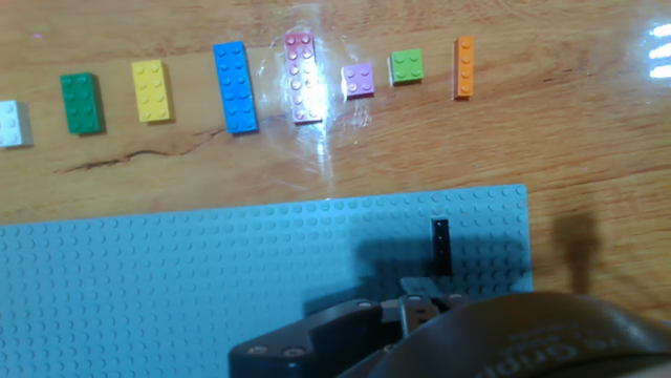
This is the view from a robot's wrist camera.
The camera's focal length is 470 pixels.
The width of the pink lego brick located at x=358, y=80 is 1.6 centimeters.
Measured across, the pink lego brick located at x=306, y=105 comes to 1.5 centimeters.
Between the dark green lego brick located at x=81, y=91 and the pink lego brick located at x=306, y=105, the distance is 12.2 centimeters.
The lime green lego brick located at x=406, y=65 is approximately 1.7 centimeters in width.
